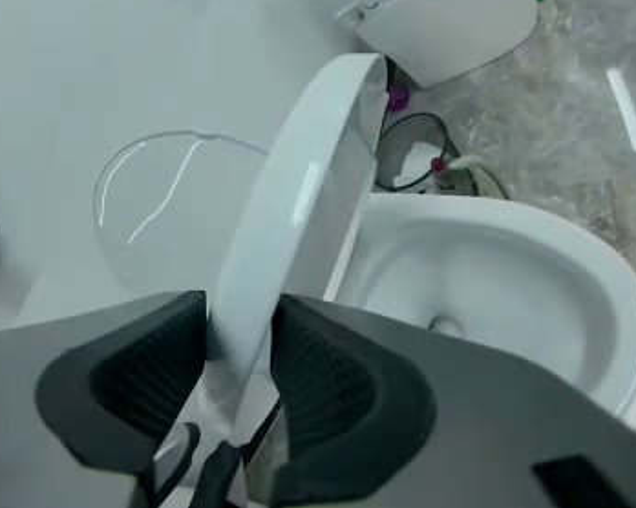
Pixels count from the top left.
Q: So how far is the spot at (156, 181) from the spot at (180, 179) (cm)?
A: 4.3
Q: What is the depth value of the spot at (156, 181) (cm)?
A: 41.1
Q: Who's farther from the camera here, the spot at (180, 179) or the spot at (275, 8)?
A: spot at (275, 8)
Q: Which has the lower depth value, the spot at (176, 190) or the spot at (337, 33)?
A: spot at (176, 190)
